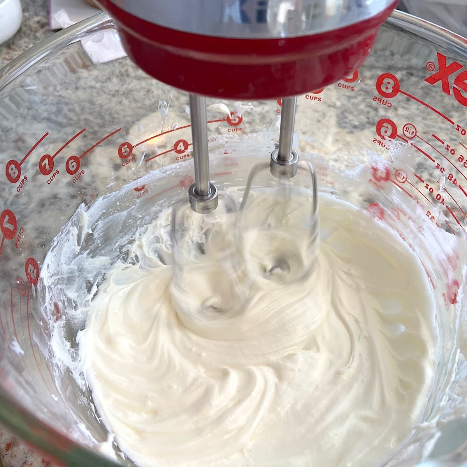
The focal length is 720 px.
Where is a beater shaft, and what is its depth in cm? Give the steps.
Pixel: (201, 159)
Edges: (196, 95), (204, 212)
Span in pixels = √((204 − 196)² + (212 − 95)²) = 117 px
Actual span ≈ 5.8 cm
Depth = focal length × actual span / span in pixels = 720 × 5.8 / 117 = 35.7 cm
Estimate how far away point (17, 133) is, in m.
0.405
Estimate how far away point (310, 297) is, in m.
0.457
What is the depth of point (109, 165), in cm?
46.8
